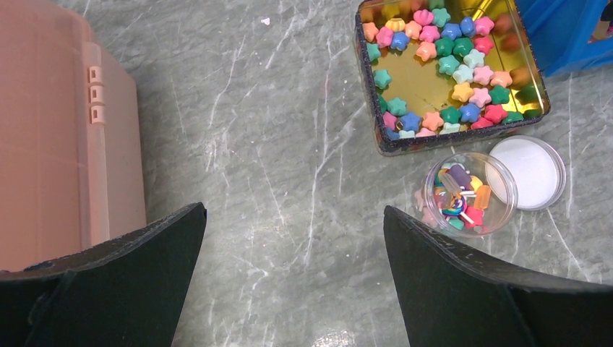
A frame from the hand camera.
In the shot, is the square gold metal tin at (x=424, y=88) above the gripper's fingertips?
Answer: Yes.
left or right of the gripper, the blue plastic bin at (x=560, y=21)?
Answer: Going by the photo, right.
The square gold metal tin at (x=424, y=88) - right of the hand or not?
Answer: yes
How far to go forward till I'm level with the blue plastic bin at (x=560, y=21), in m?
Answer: Estimated 0.253 m.
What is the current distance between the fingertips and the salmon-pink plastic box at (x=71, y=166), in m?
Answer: 0.218 m, roughly.
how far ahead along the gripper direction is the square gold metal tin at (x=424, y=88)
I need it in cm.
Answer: 23.9 cm ahead.
